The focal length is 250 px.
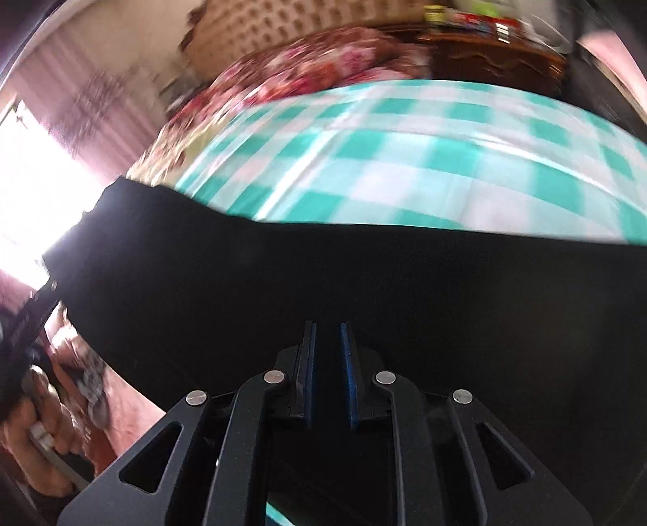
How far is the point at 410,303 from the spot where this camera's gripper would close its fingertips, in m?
0.063

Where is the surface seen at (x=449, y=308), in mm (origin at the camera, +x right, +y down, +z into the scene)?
(79, 26, 145)

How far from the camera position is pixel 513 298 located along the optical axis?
0.418 ft

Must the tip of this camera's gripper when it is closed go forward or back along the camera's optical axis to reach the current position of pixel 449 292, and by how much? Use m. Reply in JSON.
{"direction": "forward", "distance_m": 0.022}

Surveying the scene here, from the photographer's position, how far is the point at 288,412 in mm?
64

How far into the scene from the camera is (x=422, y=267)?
168 millimetres

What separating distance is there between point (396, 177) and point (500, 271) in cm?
13.7

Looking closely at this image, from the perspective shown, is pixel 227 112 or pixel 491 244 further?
pixel 227 112

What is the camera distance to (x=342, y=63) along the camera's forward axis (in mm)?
643

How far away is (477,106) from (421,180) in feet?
0.602

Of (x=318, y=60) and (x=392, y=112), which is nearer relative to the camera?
(x=392, y=112)

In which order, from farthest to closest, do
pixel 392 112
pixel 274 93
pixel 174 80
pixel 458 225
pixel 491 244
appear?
pixel 174 80 → pixel 274 93 → pixel 392 112 → pixel 458 225 → pixel 491 244

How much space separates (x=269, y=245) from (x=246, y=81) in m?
1.190

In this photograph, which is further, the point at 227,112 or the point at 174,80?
the point at 174,80

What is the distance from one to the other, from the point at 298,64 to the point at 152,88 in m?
2.057

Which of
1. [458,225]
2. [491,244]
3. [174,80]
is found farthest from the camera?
[174,80]

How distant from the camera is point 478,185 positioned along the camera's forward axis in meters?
0.186

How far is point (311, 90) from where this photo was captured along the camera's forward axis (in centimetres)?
61.5

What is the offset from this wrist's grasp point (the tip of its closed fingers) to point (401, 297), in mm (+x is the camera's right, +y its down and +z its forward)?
(50, -17, 32)

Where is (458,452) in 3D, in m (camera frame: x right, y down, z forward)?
(0.035, 0.049, 0.046)

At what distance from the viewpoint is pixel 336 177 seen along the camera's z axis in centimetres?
26.4

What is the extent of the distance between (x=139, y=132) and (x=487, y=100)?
2.648 m

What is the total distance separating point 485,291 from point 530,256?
48 mm

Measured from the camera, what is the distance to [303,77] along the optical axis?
61.7 cm

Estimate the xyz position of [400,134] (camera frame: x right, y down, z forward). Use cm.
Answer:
(9.1, -16.3, 26.3)

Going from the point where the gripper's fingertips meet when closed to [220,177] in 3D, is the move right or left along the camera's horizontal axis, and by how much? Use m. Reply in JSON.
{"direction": "left", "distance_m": 0.181}

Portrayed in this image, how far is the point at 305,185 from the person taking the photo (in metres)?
0.278
